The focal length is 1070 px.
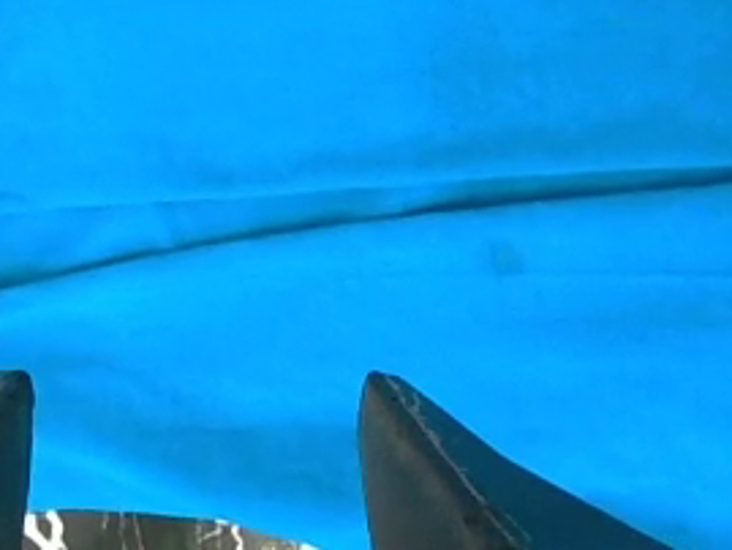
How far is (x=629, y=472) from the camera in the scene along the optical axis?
10.83 inches

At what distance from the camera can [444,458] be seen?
11.0 cm

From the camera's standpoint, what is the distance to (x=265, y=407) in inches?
12.68

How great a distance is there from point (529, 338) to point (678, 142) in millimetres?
61

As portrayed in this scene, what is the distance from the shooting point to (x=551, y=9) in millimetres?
252

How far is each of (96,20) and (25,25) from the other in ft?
0.09

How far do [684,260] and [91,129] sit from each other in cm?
17.5

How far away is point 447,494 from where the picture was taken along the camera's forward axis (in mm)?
100

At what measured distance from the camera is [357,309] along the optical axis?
0.30 meters

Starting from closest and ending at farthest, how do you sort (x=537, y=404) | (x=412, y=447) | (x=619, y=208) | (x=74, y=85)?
(x=412, y=447) < (x=619, y=208) < (x=537, y=404) < (x=74, y=85)

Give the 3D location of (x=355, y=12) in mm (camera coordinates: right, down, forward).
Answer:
(-3, -67, 273)

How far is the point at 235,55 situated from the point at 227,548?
6.31 inches

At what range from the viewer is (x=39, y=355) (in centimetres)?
35.6

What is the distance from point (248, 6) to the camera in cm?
28.6

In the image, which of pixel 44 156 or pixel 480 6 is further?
pixel 44 156

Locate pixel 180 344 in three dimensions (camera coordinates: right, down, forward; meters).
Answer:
(-0.058, 0.022, 0.331)

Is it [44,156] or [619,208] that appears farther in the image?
[44,156]

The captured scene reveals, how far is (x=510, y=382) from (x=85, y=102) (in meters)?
0.15

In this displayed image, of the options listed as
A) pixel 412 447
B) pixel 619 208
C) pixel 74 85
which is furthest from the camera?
pixel 74 85

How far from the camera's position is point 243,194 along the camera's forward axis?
0.30m

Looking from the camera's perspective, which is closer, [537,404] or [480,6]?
[480,6]

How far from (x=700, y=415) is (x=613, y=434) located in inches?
0.84

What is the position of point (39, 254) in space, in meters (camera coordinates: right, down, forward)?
(-0.110, -0.007, 0.349)
